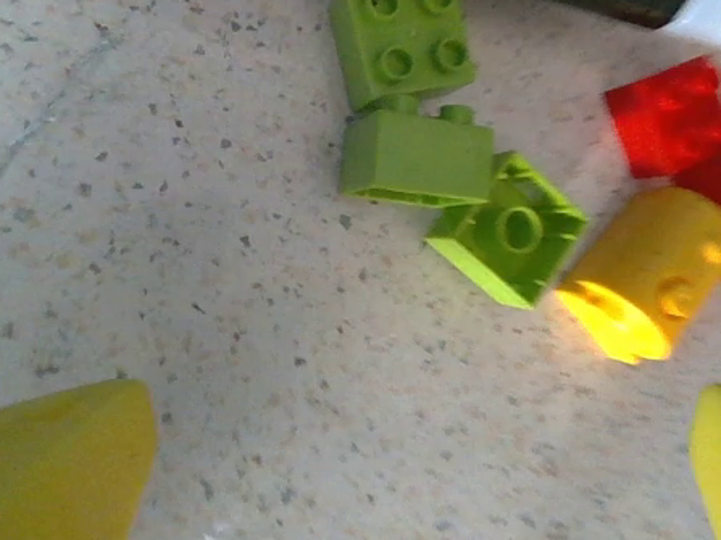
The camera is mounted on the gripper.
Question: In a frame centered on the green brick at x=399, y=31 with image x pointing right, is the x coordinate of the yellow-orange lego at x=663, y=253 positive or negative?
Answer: Positive.

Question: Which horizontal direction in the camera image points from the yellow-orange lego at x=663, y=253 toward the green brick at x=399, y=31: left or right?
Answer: Left.

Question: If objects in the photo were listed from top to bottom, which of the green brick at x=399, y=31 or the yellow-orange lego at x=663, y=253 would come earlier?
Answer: The green brick.

